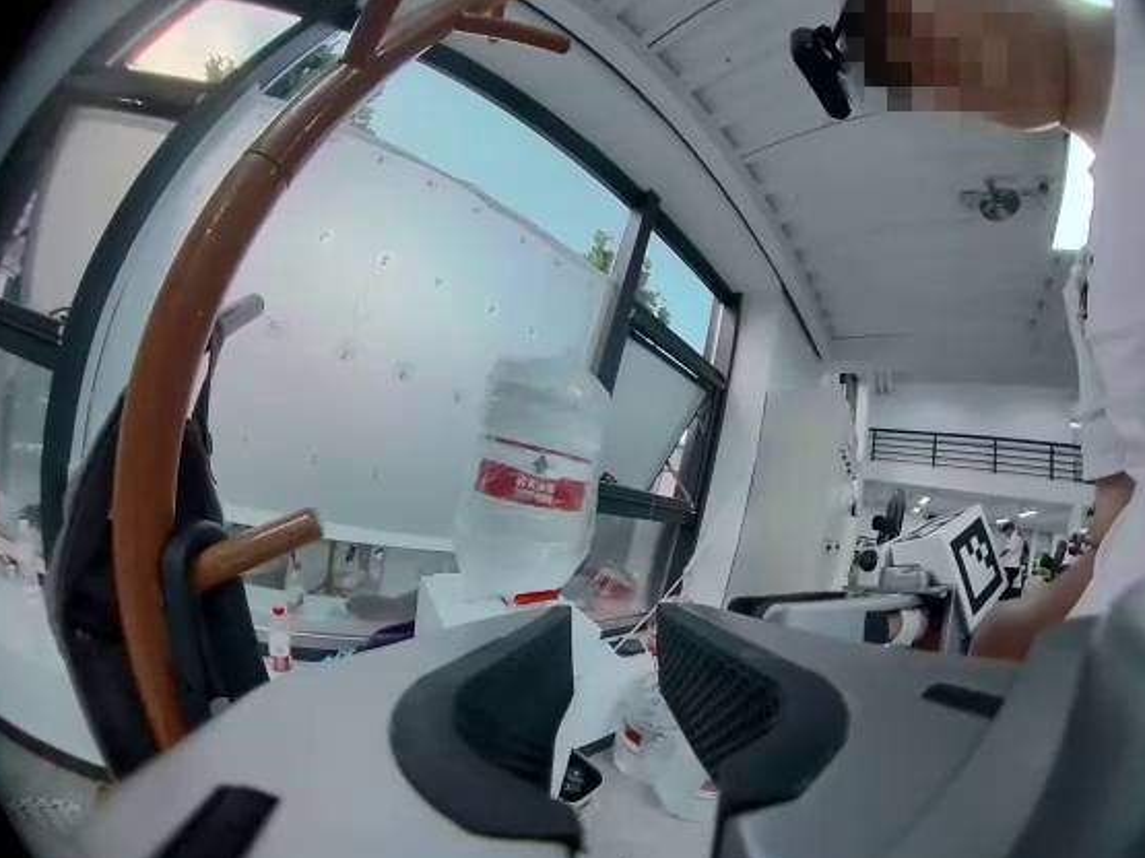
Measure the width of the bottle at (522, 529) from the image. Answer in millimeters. I'd estimate 217 millimeters.
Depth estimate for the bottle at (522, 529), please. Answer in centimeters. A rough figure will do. Close to 50 centimeters.
